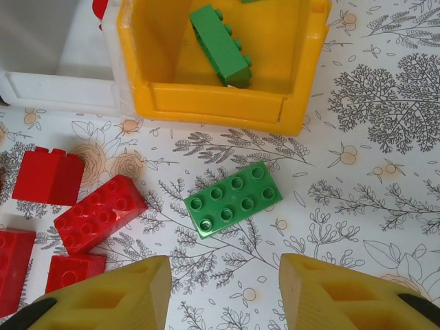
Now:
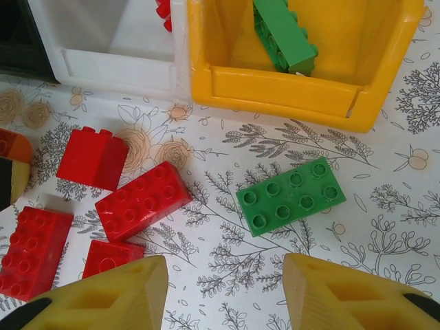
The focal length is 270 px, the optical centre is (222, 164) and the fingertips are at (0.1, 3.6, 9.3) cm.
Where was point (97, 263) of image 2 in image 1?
[59, 277]
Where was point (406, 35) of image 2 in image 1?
[314, 49]
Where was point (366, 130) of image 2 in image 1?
[296, 133]
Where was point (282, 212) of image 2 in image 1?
[225, 214]
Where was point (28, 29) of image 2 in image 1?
out of view
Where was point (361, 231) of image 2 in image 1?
[301, 224]
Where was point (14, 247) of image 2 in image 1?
out of view
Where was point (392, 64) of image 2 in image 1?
[306, 76]
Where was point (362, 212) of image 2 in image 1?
[302, 207]
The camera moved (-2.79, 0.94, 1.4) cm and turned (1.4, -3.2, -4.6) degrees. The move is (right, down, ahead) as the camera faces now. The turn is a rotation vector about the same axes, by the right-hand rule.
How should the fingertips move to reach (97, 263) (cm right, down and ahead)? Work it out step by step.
Match in image 1: (59, 277)
Lens distortion: small
With the camera's turn undone = (59, 277) rotated by (-1.4, 3.2, 4.6) degrees = (69, 268)
Disparity in x = 69 - 97 = -28 px
Pixels from centre = 69 - 222 = -153 px
Depth = (focal length * move right - pixels from centre * move ahead) / disparity = (270 * (-2.79) - (-153) * 1.4) / (-28) = (-753.3 - (-214.2)) / (-28) = -539.1 / (-28) = 19.3 cm
Right of the camera = (x - centre x) * depth / focal length = (97 - 222) * 19.3 / 270 = -8.9 cm
Down from the camera = (y - centre y) * depth / focal length = (263 - 164) * 19.3 / 270 = 7.1 cm
From the fingertips = (right, down, depth) - fingertips = (-8.9, 7.1, 19.3) - (0.1, 3.6, 9.3) = (-9.0, 3.5, 10.0) cm
Between the fingers? no
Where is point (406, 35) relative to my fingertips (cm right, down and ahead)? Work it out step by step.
Match in image 1: (314, 49)
Lens distortion: small
With the camera's turn undone = (314, 49) rotated by (-1.4, 3.2, 4.6) degrees = (339, 63)
Disparity in x = 339 - 406 = -67 px
Pixels from centre = 339 - 222 = 117 px
Depth = (focal length * move right - pixels from centre * move ahead) / disparity = (270 * (-2.79) - 117 * 1.4) / (-67) = (-753.3 - 163.8) / (-67) = -917.1 / (-67) = 13.7 cm
Right of the camera ≈ 9.5 cm
Down from the camera ≈ -6.7 cm
From the fingertips = (right, down, depth) - fingertips = (9.5, -6.7, 13.7) - (0.1, 3.6, 9.3) = (9.4, -10.3, 4.4) cm
Between the fingers? no
